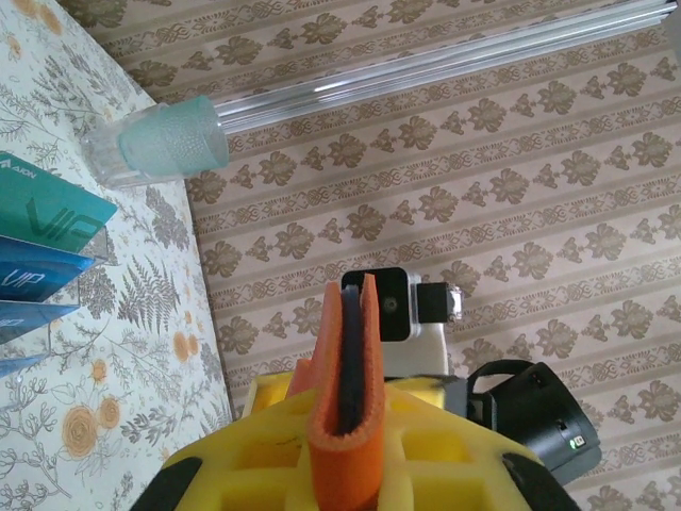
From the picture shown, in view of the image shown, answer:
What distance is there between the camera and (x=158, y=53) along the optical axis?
1.948 ft

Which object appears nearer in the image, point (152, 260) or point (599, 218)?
point (152, 260)

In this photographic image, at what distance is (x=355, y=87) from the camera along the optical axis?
76.8 centimetres

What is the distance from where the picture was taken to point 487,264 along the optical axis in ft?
2.40

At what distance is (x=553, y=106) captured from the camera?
2.513 feet

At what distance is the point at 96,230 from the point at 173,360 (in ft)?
1.02

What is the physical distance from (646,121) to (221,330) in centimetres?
86.2

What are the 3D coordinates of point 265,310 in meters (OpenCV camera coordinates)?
(-0.140, 0.096, 0.738)

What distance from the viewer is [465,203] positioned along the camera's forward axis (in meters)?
0.75

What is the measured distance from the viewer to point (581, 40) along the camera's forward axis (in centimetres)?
76.7

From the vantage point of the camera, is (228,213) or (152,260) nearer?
(152,260)

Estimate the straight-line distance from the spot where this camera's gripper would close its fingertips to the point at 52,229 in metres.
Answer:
0.21

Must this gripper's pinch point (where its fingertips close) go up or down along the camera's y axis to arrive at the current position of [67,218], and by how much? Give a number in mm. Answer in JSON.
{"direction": "up", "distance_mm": 55}

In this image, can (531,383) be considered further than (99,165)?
No

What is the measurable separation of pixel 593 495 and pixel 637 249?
1.391 feet

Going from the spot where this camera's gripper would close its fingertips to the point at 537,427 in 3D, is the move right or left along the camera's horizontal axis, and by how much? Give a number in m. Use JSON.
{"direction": "right", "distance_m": 0.111}

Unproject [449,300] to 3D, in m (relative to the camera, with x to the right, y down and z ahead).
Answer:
(0.059, 0.025, 0.233)

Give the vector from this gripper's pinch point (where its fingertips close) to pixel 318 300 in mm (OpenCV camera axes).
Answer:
(-47, 44, 642)

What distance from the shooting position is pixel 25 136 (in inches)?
13.85

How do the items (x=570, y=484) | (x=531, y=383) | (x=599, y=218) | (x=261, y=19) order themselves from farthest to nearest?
(x=599, y=218), (x=570, y=484), (x=261, y=19), (x=531, y=383)

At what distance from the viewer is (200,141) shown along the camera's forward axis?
1.409 feet

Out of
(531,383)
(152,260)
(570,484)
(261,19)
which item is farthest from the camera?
(570,484)

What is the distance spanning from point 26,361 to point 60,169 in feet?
0.75

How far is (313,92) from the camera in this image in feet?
2.50

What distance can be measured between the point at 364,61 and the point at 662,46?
564 mm

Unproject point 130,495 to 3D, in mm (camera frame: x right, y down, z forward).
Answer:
(-192, 215, 369)

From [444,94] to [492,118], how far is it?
100 mm
